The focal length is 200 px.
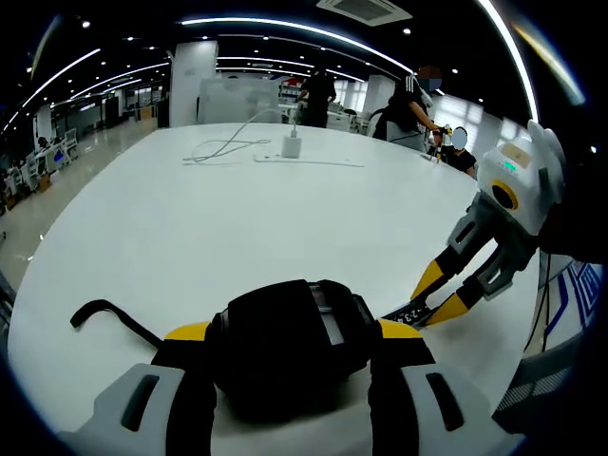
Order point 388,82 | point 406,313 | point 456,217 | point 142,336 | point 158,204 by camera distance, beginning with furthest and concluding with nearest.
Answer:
point 388,82, point 456,217, point 158,204, point 406,313, point 142,336

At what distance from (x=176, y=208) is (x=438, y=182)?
836 mm

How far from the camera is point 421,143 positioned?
1.288 m

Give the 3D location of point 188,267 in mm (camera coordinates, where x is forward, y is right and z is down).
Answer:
(180, -113, 37)

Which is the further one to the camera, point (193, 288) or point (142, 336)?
point (193, 288)

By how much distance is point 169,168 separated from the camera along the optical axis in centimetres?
36.0

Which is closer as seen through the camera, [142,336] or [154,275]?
[142,336]

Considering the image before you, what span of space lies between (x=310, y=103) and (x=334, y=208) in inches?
106.33

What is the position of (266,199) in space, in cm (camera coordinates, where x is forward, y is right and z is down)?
(30.5, -5.1, -4.8)

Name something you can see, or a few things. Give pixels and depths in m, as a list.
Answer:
- black tape measure case (290, 342): 0.066 m

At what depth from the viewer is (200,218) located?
245mm

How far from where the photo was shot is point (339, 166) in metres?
0.499

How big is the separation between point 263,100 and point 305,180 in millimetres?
856

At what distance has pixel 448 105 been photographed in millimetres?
3793

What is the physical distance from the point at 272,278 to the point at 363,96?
6.897 m

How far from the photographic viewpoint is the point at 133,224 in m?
0.210

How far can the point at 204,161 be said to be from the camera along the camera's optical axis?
403mm

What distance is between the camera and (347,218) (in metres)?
0.299
